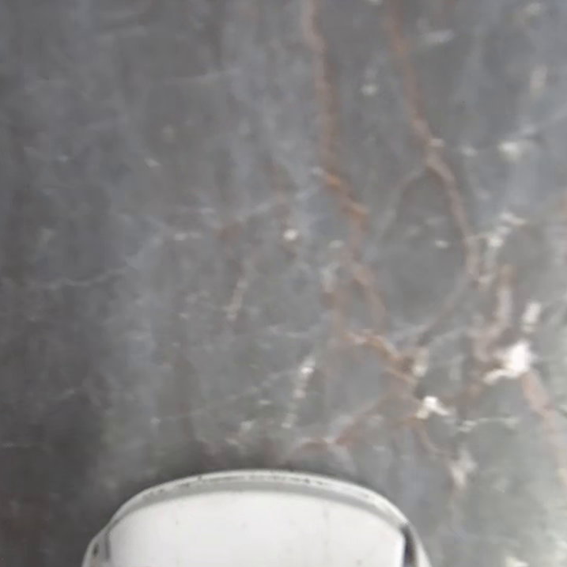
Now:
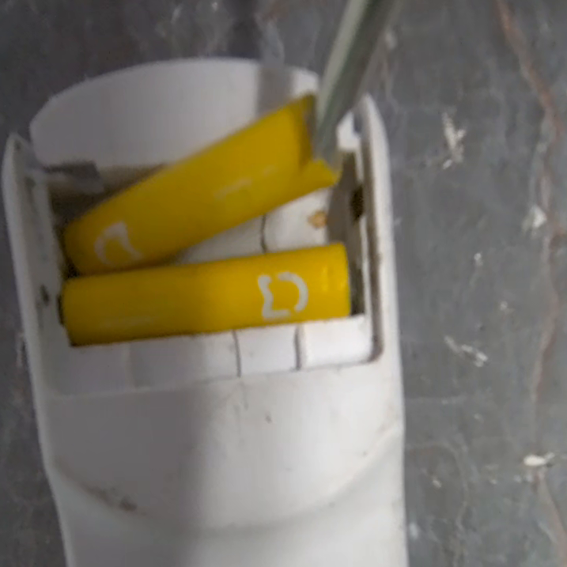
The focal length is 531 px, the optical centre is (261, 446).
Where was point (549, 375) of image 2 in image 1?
out of view
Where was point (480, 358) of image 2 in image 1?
out of view
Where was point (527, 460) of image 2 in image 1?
out of view
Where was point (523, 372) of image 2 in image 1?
out of view
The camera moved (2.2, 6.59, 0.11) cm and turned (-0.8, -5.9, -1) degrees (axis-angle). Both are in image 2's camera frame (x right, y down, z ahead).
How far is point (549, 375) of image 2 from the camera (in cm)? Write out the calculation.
Match in image 1: out of view, so can't triangulate
Depth by eye ≈ 8.8 cm
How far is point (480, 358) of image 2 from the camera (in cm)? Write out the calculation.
Match in image 1: out of view, so can't triangulate
Depth by eye ≈ 9.0 cm
